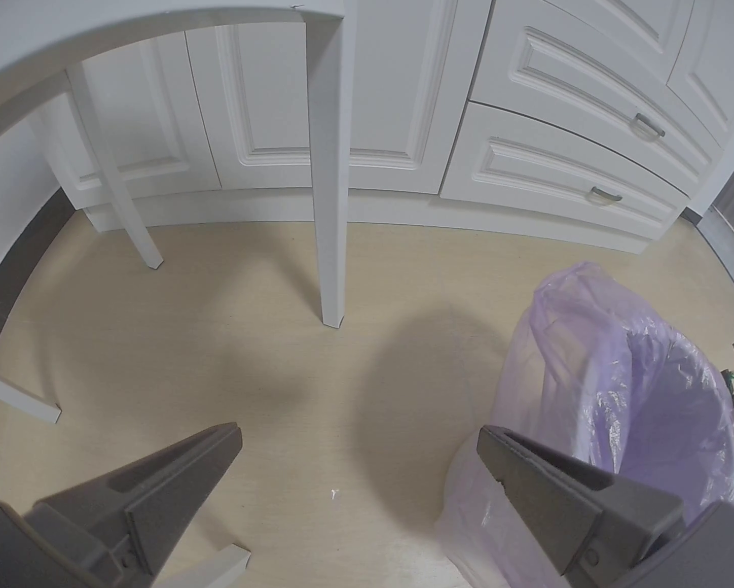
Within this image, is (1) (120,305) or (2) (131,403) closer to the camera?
(2) (131,403)

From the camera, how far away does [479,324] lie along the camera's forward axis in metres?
0.41

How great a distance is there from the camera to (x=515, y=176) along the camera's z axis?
17.03 inches

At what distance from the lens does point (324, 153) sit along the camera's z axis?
0.587ft

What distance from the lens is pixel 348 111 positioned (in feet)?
0.54

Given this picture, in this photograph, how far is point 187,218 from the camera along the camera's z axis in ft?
1.56

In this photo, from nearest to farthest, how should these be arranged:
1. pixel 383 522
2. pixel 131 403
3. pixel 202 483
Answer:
pixel 202 483
pixel 383 522
pixel 131 403

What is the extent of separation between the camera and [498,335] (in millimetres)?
403

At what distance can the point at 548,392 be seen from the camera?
120mm

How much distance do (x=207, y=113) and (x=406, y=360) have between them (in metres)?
0.48

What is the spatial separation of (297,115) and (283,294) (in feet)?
0.91

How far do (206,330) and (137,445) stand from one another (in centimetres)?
19.4

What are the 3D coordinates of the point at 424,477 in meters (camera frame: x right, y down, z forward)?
(0.071, 0.219, 0.272)

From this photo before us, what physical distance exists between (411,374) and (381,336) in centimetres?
7.0

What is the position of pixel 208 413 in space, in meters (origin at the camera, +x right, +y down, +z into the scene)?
(-0.205, 0.153, 0.287)

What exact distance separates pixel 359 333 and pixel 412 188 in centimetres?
27.5

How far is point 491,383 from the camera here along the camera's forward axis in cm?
35.3

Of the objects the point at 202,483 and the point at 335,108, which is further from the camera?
the point at 335,108

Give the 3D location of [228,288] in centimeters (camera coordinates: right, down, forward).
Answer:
(-22.8, -0.9, 40.3)

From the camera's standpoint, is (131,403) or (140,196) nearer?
(131,403)

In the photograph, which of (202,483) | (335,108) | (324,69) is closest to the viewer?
(202,483)

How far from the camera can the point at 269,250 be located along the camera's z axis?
462mm

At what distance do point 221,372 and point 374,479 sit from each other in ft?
0.79
